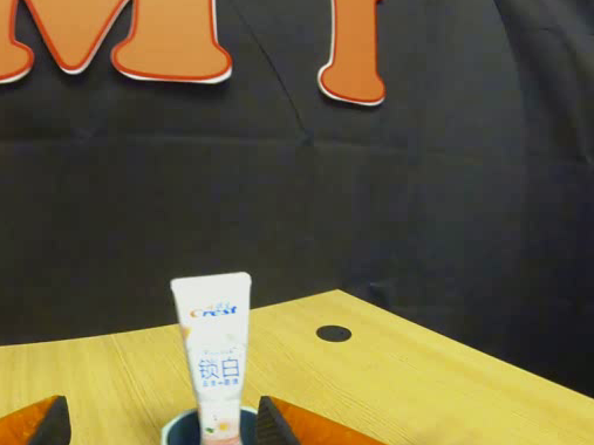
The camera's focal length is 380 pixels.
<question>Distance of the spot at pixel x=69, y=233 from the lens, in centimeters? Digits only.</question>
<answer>42.8</answer>
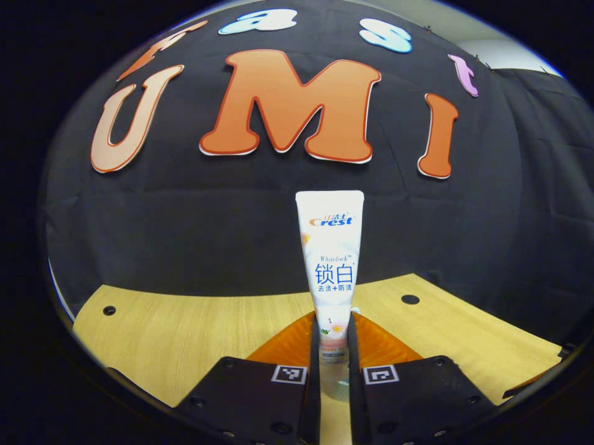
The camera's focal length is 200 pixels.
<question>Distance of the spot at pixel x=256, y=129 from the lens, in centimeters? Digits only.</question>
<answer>38.2</answer>
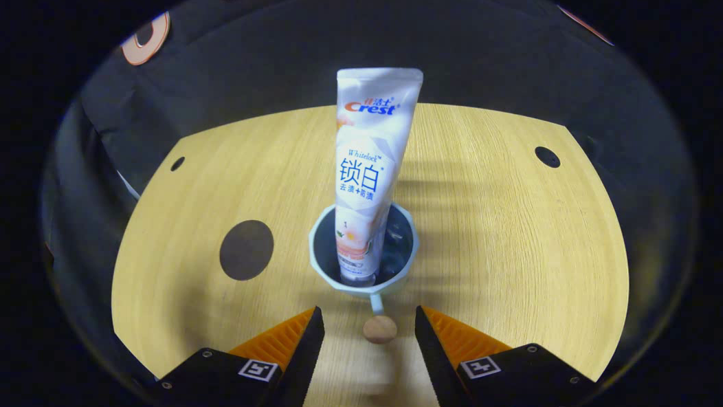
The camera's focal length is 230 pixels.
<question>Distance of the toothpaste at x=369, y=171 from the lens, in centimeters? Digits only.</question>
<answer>10.4</answer>
